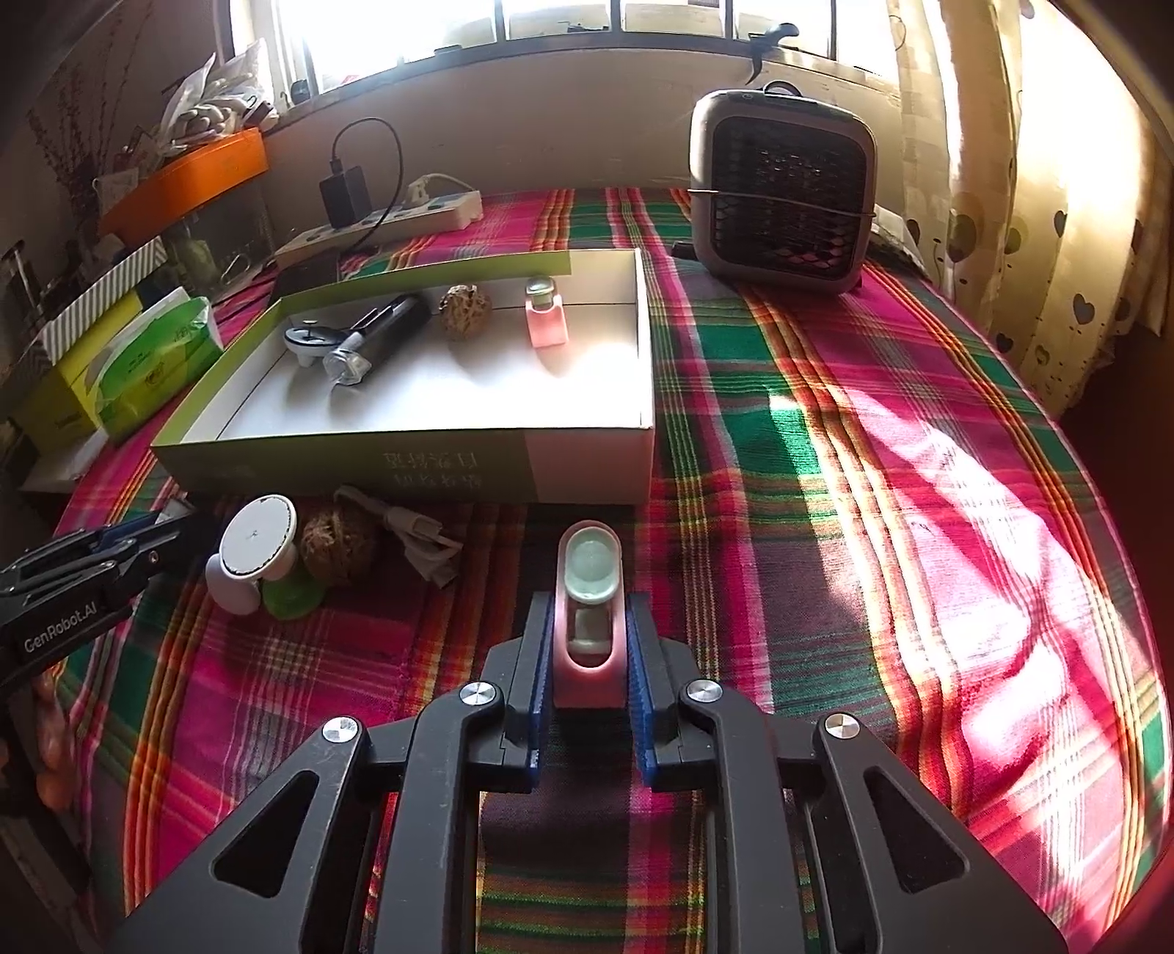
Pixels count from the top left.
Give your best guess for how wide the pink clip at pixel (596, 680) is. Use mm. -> 17 millimeters
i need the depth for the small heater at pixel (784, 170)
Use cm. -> 19 centimeters
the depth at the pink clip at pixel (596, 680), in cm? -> 10 centimeters
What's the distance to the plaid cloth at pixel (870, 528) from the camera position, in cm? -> 14 centimeters
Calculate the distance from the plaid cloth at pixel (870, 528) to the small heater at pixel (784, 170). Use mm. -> 206 millimeters
